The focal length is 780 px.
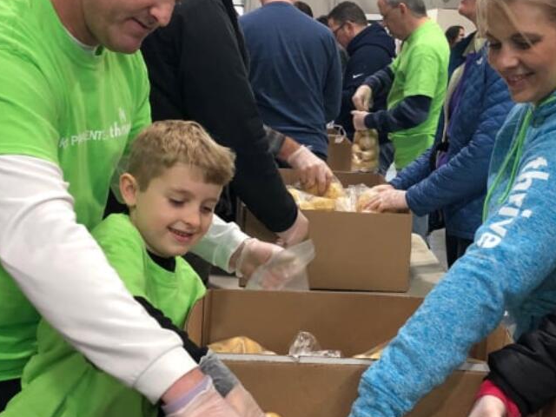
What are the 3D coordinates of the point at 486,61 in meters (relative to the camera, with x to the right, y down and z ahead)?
(0.62, -0.44, 2.28)

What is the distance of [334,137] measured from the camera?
179 inches

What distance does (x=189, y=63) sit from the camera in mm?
2050

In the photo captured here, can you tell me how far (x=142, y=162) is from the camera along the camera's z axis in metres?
1.38

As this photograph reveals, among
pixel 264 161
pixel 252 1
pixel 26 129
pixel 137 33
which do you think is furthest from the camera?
pixel 252 1

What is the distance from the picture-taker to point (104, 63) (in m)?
1.33

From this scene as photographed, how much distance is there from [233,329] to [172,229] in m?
0.32

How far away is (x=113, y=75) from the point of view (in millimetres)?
1366

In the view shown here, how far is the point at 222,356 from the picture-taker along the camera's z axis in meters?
1.24

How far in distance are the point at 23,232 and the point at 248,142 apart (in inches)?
44.9

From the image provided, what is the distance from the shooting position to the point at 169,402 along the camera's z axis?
984mm

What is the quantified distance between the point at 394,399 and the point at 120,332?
38 centimetres

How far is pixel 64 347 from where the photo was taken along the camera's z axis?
1199 millimetres

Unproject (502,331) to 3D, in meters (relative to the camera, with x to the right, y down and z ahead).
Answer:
(0.39, 0.21, 1.32)

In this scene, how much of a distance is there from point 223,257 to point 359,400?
2.62 ft

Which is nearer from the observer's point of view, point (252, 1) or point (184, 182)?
point (184, 182)

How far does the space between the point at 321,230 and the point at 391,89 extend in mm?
2641

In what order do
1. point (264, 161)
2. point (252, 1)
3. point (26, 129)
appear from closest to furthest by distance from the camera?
point (26, 129), point (264, 161), point (252, 1)

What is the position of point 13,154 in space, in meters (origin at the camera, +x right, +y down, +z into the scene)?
(-0.33, -0.07, 1.02)

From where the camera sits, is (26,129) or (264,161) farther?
(264,161)

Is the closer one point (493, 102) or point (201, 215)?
point (201, 215)

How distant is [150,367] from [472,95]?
5.46ft

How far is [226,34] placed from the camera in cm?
205
